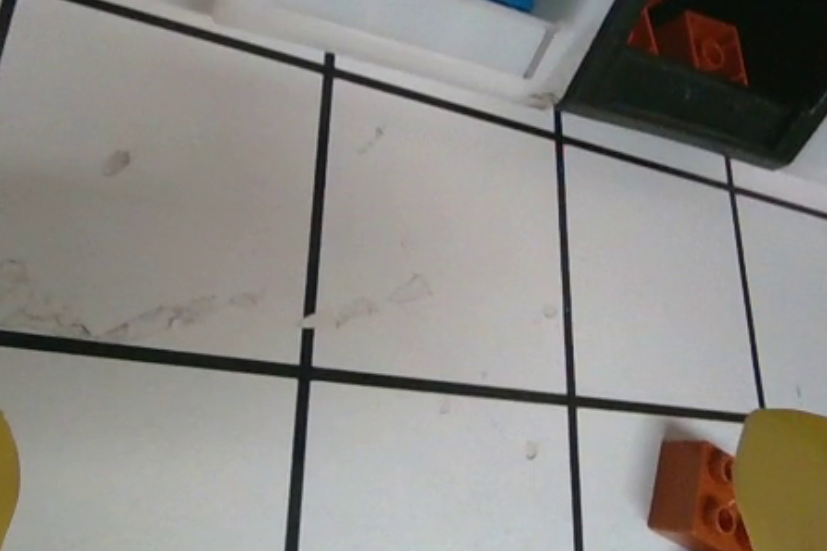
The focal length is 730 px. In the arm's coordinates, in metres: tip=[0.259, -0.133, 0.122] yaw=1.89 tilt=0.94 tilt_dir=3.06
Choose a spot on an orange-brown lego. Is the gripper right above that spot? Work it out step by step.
Orange-brown lego: pixel (692, 507)
Where the gripper would land: (158, 453)
Error right in the picture: about 0.172 m
Error up in the picture: about -0.015 m
Picture right, in the arm's axes = (cos(yaw), sin(yaw)) = (cos(1.89), sin(1.89)) = (-0.314, 0.949)
Picture up, in the arm's axes = (-sin(yaw), cos(yaw)) = (-0.949, -0.314)
Move = error right * picture right + error up * picture up = 0.172 * (-0.314, 0.949) + (-0.015) * (-0.949, -0.314) = (-0.040, 0.168) m
Goal = tip + move = (0.259, -0.133) + (-0.040, 0.168) = (0.219, 0.035) m
Distance to move = sqrt((-0.040)^2 + 0.168^2) = 0.173 m
Lined up (within 0.02 m)? 0.173 >= 0.02, so no
